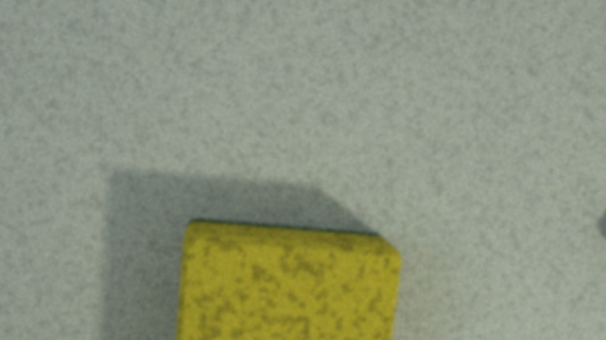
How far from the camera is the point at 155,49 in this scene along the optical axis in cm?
25.6

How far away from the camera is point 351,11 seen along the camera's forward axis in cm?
26.2

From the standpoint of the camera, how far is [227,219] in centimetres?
26.4

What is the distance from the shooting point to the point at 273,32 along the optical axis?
259 millimetres

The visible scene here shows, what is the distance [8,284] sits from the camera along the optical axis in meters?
0.258

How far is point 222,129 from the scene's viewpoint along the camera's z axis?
10.27 inches

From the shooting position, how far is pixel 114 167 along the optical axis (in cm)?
25.8
